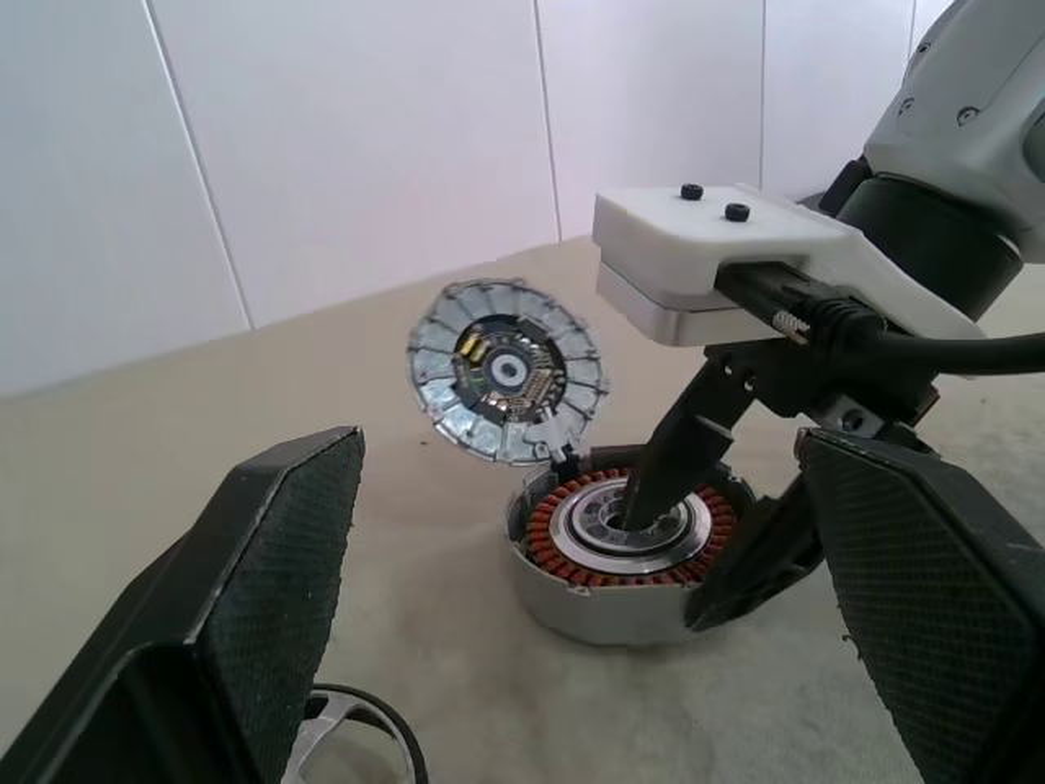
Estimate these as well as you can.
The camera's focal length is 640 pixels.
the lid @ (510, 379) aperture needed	78 mm.
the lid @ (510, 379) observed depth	245 mm.
